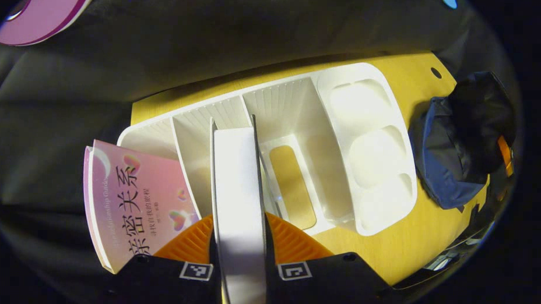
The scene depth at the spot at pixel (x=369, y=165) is 208mm.
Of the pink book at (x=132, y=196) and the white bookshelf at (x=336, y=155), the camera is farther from the white bookshelf.
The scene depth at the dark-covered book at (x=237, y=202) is 119mm.
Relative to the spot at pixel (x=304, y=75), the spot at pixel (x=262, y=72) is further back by 213mm.
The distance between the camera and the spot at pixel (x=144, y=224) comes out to 161mm.
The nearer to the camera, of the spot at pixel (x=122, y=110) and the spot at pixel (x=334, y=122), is the spot at pixel (x=334, y=122).
